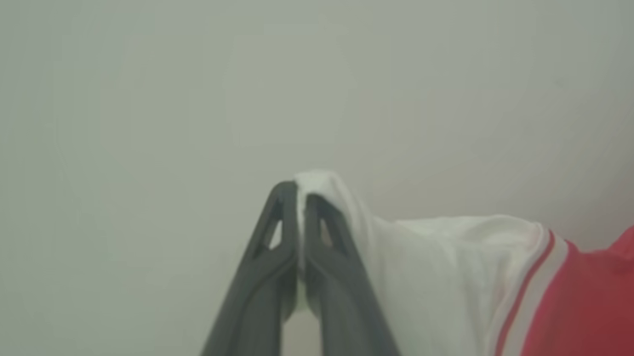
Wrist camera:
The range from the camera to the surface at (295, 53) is 308 mm.
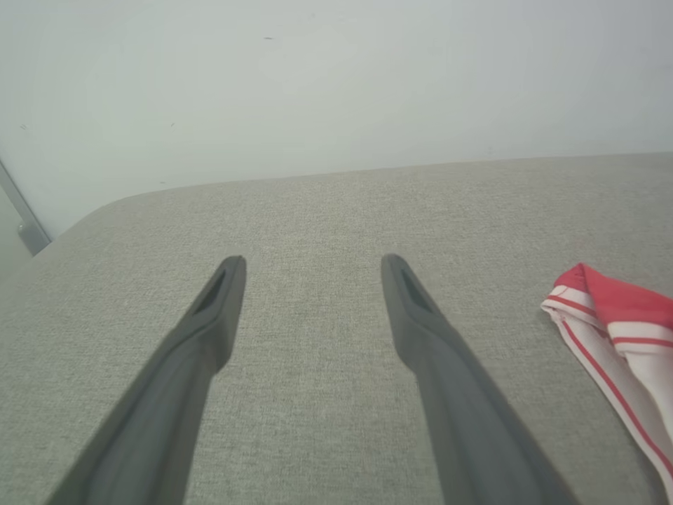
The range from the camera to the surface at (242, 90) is 586 mm.
